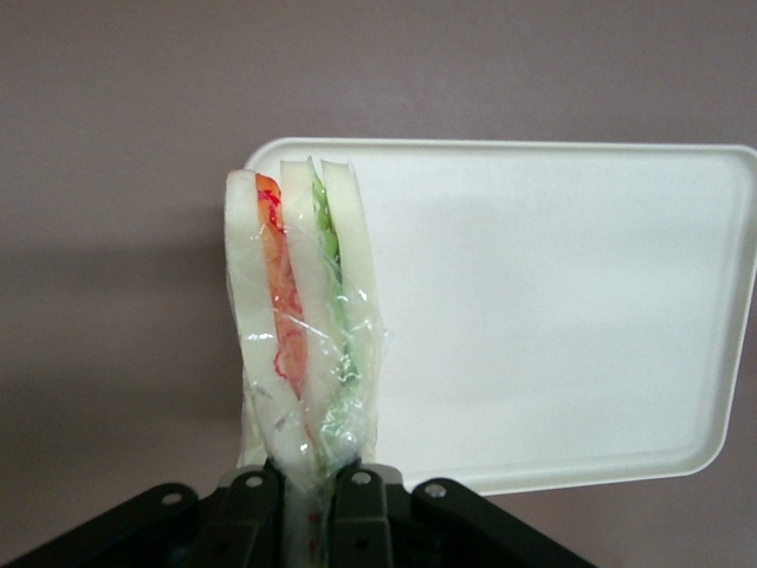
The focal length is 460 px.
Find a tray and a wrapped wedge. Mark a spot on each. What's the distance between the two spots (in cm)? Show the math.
Tray: pixel (543, 308), depth ≈ 34.8 cm
Wrapped wedge: pixel (306, 320), depth ≈ 13.2 cm
Offset across the image ≈ 14.4 cm
Depth offset = 34.8 - 13.2 = 21.6 cm
Distance = √(offset across the image² + depth offset²) = √(14.4² + 21.6²) = 26.0 cm
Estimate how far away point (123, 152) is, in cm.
28.8
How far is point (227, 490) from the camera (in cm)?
11.4
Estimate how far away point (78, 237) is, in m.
0.295
